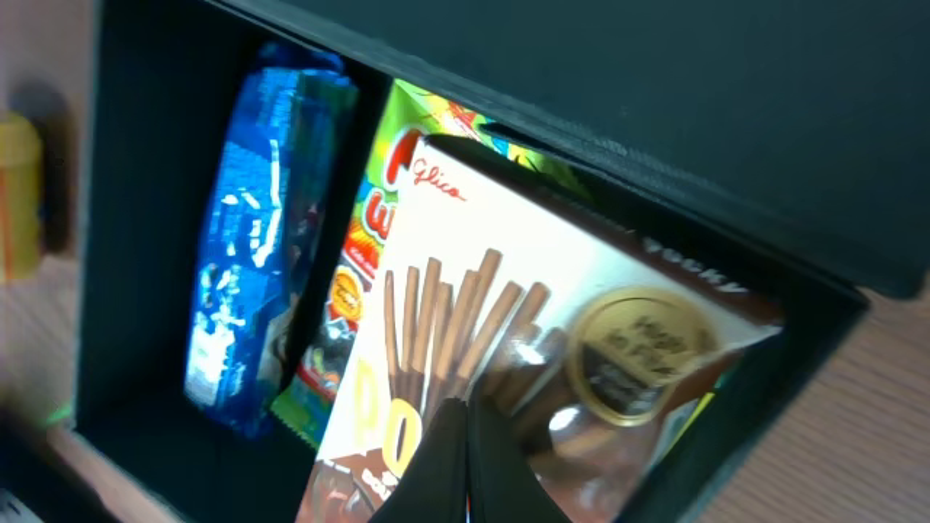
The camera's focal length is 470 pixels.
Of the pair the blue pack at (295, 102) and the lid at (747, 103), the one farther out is the blue pack.
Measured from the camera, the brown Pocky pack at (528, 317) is four inches away.
